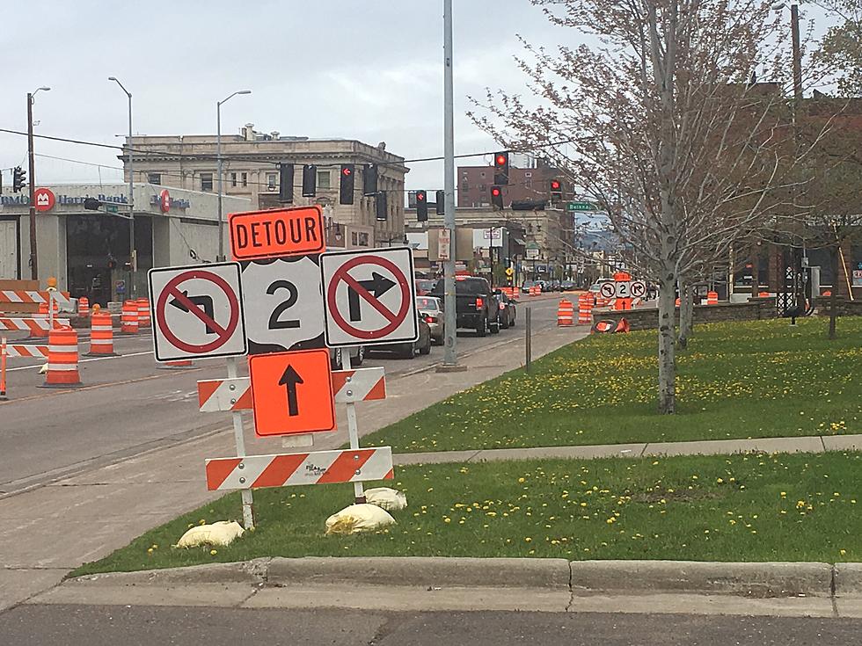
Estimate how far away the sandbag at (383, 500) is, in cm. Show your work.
Edge pixels: (365, 490), (407, 505)
True size ≈ 34.0 cm
Apparent size = √((407 - 365)² + (505 - 490)²) = 45 px
Focal length ≈ 1150 px
Distance from the camera = focal length · true size / apparent size = 1150 · 34.0 / 45 = 868.9 cm
